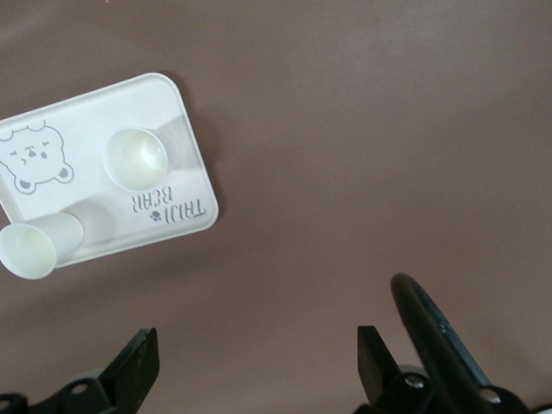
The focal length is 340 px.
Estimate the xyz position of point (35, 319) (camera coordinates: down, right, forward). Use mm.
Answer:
(190, -405, 568)

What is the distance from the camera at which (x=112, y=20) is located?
42.7 cm

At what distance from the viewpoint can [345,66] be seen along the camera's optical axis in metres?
0.43

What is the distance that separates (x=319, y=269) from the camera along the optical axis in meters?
0.51

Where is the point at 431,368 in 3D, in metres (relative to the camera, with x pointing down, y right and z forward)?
(0.051, 0.049, 0.104)

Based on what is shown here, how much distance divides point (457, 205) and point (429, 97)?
0.15 metres

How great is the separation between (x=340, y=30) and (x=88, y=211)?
17.06 inches

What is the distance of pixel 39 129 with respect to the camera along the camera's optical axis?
1.550 feet

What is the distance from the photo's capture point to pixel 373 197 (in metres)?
0.47

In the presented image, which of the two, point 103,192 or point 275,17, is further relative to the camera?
point 103,192

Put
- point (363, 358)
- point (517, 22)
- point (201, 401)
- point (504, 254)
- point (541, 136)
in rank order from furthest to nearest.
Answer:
1. point (201, 401)
2. point (504, 254)
3. point (541, 136)
4. point (517, 22)
5. point (363, 358)

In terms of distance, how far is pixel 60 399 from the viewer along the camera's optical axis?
3.90 inches

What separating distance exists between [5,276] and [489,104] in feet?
2.50

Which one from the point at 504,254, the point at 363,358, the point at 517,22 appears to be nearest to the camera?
the point at 363,358

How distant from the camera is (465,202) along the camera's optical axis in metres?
0.47

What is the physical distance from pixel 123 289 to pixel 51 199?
0.17 m

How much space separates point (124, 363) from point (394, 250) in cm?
44.1

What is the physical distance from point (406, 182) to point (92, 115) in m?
0.44

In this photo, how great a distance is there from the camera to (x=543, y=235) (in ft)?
1.57

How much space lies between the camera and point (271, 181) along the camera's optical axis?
0.48 meters

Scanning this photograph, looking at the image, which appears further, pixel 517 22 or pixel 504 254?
pixel 504 254

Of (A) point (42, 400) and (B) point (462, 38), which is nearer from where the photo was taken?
(B) point (462, 38)

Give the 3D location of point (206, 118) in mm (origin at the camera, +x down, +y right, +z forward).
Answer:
(-119, -93, 456)
